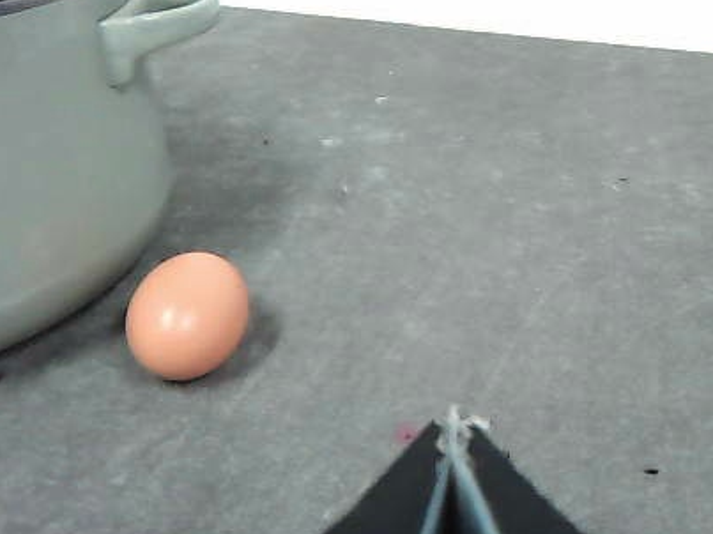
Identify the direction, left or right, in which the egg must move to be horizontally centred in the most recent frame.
Right.
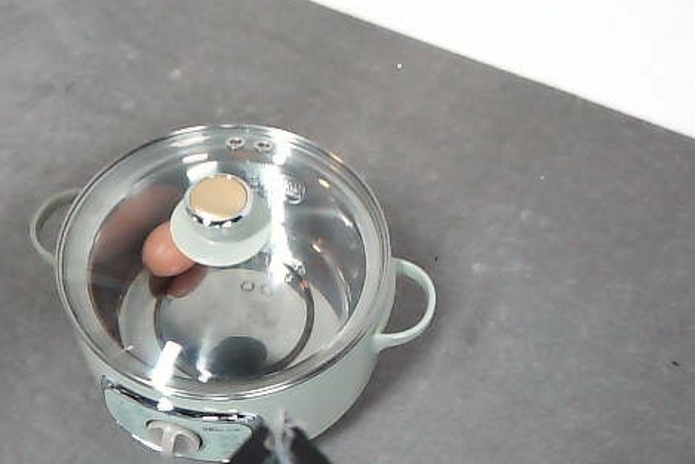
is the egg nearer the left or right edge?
Left.
